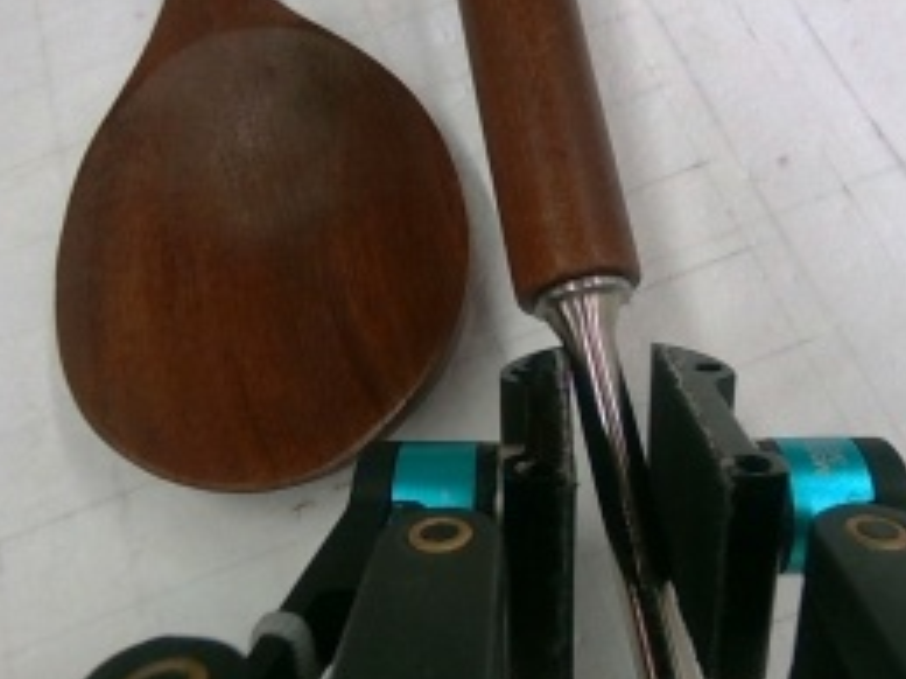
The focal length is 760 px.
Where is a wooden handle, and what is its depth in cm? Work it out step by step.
Position in the image: (564, 218)
Opposite edges: (488, 139), (601, 116)
Span in pixels = sqrt((601 - 488)**2 + (139 - 116)**2) = 115 px
Real span ~ 1.4 cm
Distance from the camera = focal length * real span / span in pixels = 760 * 1.4 / 115 = 9.3 cm
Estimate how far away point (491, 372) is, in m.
0.132
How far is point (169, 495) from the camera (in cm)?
13.2
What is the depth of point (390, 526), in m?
0.066
